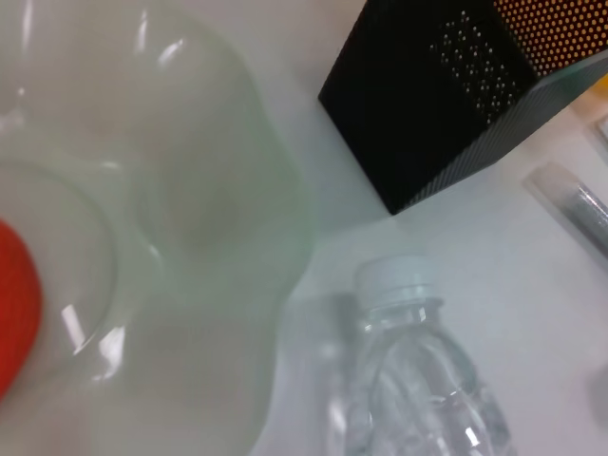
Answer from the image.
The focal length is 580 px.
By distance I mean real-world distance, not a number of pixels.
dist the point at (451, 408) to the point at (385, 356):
3.4 centimeters
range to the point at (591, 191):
29.3 centimeters
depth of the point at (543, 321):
27.2 centimeters
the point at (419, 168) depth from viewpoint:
23.8 centimeters
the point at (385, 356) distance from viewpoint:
24.2 centimeters
